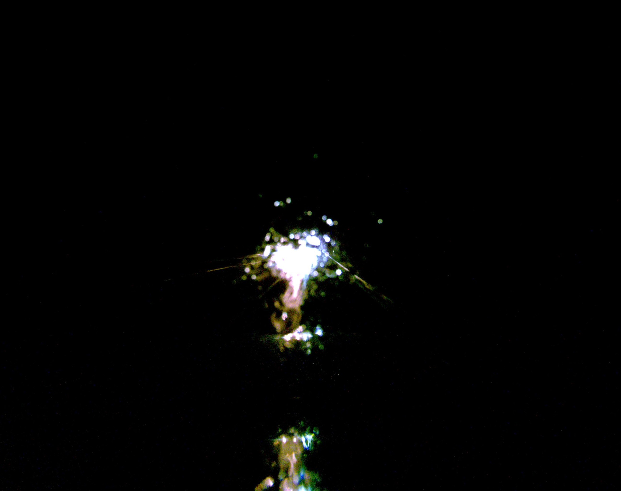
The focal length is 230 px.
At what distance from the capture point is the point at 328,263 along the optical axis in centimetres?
5791

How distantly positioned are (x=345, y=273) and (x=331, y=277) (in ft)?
147

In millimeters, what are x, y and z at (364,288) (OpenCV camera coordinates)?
(1800, 1585, 8467)

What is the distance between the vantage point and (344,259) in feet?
73.2

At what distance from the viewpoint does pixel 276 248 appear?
41172 mm

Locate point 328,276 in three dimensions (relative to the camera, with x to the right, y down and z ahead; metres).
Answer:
(3.42, 7.90, 57.58)

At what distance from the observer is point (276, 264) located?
35.4 metres

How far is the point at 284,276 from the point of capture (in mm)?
12290

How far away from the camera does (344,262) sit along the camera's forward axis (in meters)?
19.1

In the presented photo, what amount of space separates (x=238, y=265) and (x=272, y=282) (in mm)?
12067

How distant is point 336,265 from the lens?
1826 centimetres

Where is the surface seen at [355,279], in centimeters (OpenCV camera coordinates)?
(185, 157, 1055)

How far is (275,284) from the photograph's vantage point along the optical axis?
30.9ft

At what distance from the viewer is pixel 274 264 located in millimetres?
35265
